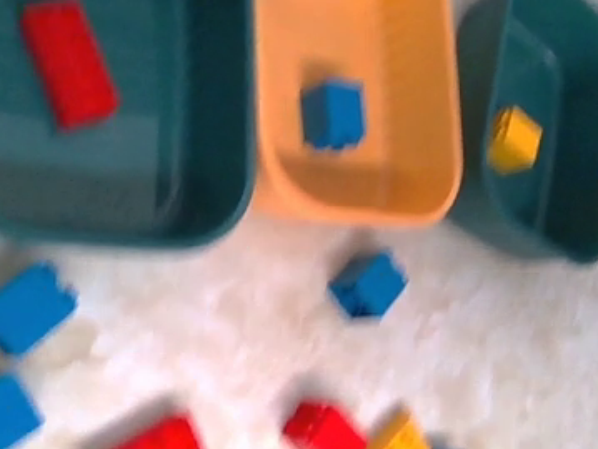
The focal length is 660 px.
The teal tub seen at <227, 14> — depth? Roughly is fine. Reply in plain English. It's roughly 39 cm from the lens.
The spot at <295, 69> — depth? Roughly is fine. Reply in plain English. It's roughly 47 cm from the lens.
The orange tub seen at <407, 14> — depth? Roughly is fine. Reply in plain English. It's roughly 50 cm from the lens.
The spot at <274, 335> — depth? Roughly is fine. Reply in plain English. It's roughly 43 cm from the lens.
